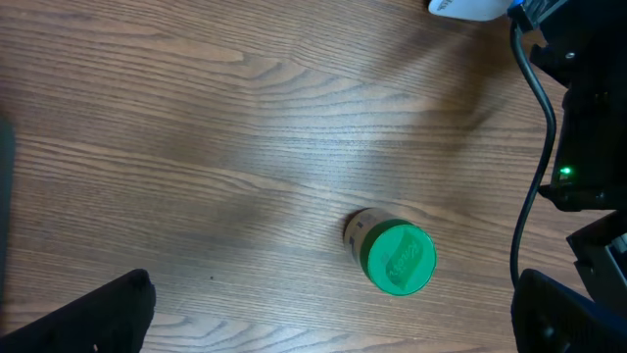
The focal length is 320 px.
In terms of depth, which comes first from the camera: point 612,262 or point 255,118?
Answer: point 612,262
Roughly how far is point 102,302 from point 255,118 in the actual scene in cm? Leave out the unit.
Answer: 27.6
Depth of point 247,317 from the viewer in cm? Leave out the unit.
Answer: 34.8
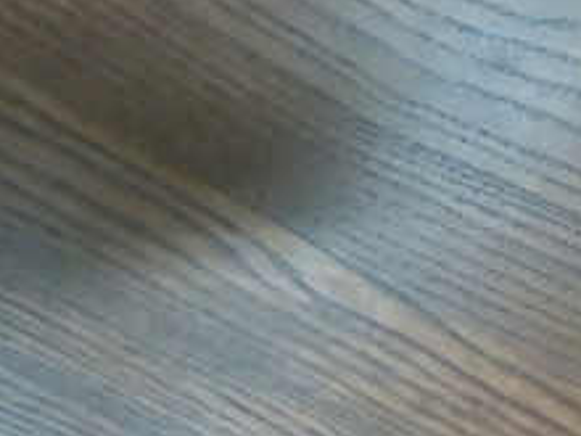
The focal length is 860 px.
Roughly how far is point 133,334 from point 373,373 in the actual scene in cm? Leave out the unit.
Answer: 7.5
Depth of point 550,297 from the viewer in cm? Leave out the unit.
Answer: 27.2
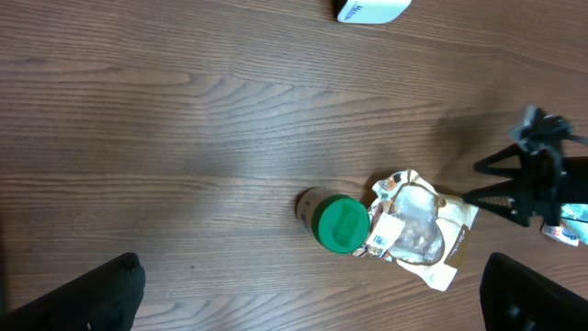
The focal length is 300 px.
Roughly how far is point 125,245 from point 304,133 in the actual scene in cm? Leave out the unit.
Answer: 26.1
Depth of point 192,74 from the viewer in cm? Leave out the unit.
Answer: 35.9
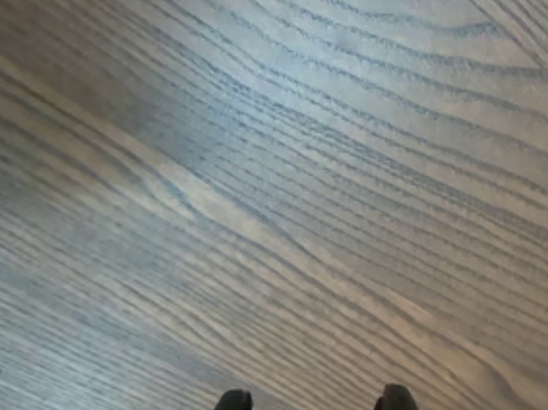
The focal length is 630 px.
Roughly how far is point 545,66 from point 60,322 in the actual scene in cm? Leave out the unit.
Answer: 23.5
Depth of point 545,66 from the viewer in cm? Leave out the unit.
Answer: 27.4
